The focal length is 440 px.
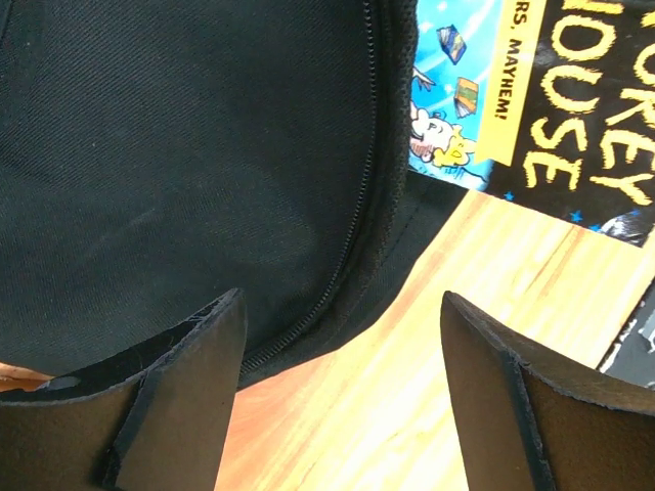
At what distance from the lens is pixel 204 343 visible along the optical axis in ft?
0.339

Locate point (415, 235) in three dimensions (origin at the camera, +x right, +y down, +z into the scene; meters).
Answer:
(0.047, -0.005, 0.235)

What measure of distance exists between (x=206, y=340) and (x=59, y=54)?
158mm

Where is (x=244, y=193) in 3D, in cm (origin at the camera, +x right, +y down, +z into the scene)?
(-3.7, -2.3, 20.1)

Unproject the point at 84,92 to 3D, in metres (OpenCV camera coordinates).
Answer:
(-0.104, -0.065, 0.193)

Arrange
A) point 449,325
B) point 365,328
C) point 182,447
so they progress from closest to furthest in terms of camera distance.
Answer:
point 182,447 → point 449,325 → point 365,328

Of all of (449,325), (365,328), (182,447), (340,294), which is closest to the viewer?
(182,447)

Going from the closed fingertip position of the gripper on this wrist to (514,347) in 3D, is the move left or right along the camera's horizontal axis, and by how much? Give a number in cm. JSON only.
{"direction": "right", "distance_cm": 3.6}

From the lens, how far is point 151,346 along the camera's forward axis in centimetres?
9.6

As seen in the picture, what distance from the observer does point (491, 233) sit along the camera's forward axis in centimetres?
24.7

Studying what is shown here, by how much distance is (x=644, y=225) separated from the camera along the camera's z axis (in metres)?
0.125

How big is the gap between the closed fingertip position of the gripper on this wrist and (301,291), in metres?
0.054

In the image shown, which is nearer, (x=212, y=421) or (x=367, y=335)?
(x=212, y=421)

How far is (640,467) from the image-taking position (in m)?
0.051

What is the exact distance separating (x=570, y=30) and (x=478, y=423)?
0.109m

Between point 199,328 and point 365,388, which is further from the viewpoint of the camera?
point 365,388

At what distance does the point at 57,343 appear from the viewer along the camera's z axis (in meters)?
0.196

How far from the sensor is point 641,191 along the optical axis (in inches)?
4.86

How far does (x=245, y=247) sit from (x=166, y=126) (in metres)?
0.064

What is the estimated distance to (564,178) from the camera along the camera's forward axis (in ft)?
0.438

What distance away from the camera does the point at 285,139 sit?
0.196 m

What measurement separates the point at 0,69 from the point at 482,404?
0.216m

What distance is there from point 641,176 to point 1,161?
0.761ft

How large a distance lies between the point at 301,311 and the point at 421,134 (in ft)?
0.309

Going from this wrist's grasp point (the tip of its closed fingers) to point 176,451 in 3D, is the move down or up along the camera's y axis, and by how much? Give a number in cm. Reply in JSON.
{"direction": "down", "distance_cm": 2.2}

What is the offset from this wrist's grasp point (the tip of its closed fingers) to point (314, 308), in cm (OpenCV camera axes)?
(-1.1, 0.9, 4.8)
